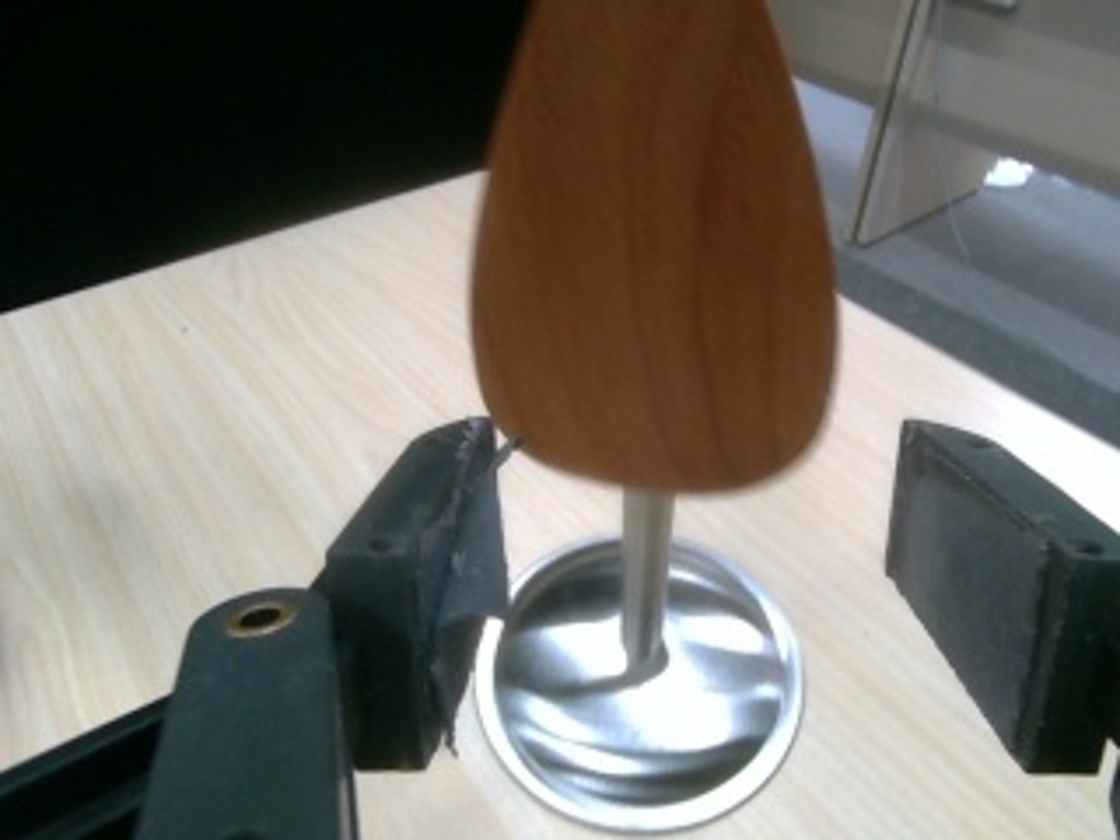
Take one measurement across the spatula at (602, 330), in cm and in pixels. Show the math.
True span ≈ 7.3 cm
Edge pixels: (474, 330), (834, 330)
Span in the image = 834 − 474 = 360 px
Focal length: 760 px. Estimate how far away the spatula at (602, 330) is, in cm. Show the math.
Depth = focal length × true span / span in the image = 760 × 7.3 / 360 = 15.4 cm
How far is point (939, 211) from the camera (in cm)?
208.8
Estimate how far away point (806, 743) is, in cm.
32.2
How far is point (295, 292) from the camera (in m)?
0.545
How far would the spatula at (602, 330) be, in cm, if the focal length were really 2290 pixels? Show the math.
Depth = focal length × true span / span in the image = 2290 × 7.3 / 360 = 46.4 cm
